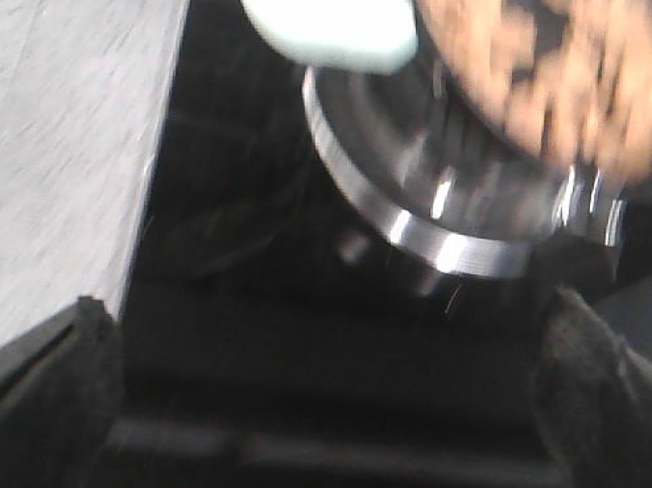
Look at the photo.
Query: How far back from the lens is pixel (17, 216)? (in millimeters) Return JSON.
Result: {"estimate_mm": 254}
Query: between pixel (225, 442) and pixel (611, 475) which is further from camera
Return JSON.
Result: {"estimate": "pixel (225, 442)"}
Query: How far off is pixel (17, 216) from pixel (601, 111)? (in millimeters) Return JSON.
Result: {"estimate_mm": 244}
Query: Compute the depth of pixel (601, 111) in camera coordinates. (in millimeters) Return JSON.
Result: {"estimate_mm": 276}
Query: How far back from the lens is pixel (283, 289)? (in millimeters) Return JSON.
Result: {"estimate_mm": 277}
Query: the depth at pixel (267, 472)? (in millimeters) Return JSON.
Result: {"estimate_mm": 250}
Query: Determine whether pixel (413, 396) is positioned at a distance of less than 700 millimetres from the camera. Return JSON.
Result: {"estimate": true}
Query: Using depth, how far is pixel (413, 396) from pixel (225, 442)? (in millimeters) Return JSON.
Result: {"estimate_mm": 82}
